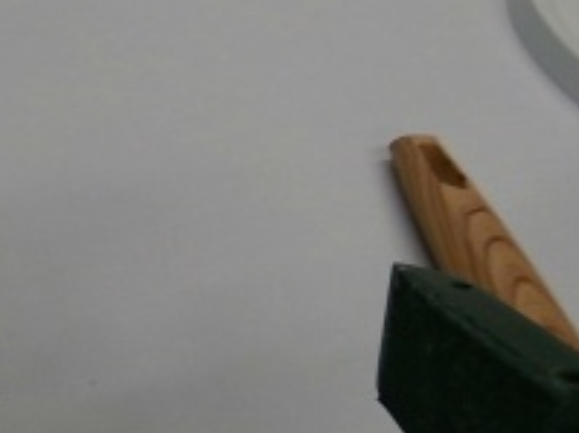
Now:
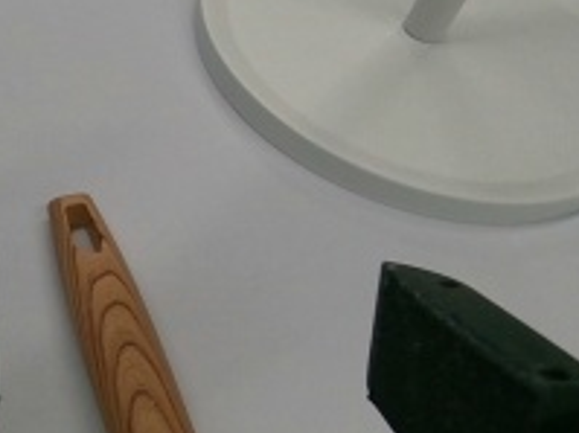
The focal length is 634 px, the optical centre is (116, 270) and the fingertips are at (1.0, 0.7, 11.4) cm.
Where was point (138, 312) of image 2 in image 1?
[520, 251]
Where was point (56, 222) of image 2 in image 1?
[406, 158]
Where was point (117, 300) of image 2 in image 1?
[499, 236]
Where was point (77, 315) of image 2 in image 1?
[448, 245]
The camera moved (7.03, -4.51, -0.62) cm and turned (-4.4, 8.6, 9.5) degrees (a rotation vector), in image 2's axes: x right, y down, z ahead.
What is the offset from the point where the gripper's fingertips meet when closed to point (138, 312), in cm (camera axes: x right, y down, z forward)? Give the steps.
Match in image 1: (520, 251)
Lens distortion: small
With the camera's turn undone = (520, 251) rotated by (4.4, -8.6, -9.5) degrees = (388, 151)
Parallax in x = 388 − 138 = 250 px
Pixels from centre = 388 − 116 = 272 px
Depth = (focal length × move right − pixels from centre × move ahead) ÷ parallax = (634 × 7.03 − 272 × (-0.62)) ÷ 250 = (4457.02 − (-168.64)) ÷ 250 = 4625.66 ÷ 250 = 18.5 cm
Right of the camera = (x − centre x) × depth ÷ focal length = (138 − 116) × 18.5 ÷ 634 = 0.6 cm
Down from the camera = (y − centre y) × depth ÷ focal length = (312 − 270) × 18.5 ÷ 634 = 1.2 cm
Offset = (right, down, depth) − fingertips = (0.6, 1.2, 18.5) − (1.0, 0.7, 11.4) = (-0.4, 0.5, 7.1) cm
Between the fingers? no
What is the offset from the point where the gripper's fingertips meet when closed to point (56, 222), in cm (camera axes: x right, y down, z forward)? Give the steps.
Match in image 1: (406, 158)
Lens distortion: small
With the camera's turn undone = (406, 158) rotated by (4.4, -8.6, -9.5) degrees = (277, 77)
Parallax in x = 277 − 56 = 221 px
Pixels from centre = 277 − 116 = 161 px
Depth = (focal length × move right − pixels from centre × move ahead) ÷ parallax = (634 × 7.03 − 161 × (-0.62)) ÷ 221 = (4457.02 − (-99.82)) ÷ 221 = 4556.84 ÷ 221 = 20.6 cm
Right of the camera = (x − centre x) × depth ÷ focal length = (56 − 116) × 20.6 ÷ 634 = -1.9 cm
Down from the camera = (y − centre y) × depth ÷ focal length = (222 − 270) × 20.6 ÷ 634 = -1.6 cm
Offset = (right, down, depth) − fingertips = (-1.9, -1.6, 20.6) − (1.0, 0.7, 11.4) = (-2.9, -2.3, 9.2) cm
Between the fingers? no
